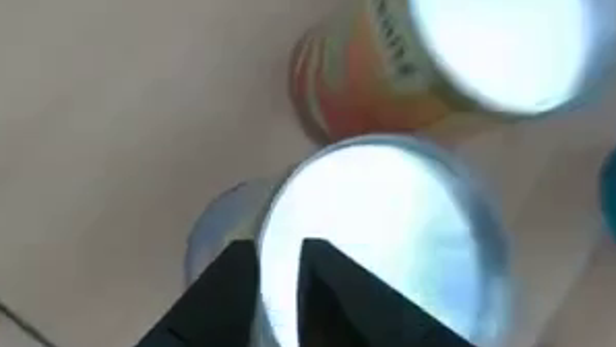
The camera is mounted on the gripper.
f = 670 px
Question: Tell me the distance from the viewpoint to the spot at pixel <532, 19>. A rough figure will do.
Answer: That's 7 inches.

Question: camera to the spot at pixel <433, 294> distance pls
A rough figure will do.
Answer: That's 6 inches.

Question: From this vantage point, how far off is the shelf located at <60, 50>? A rough figure will do.
Answer: It's about 9 inches away.

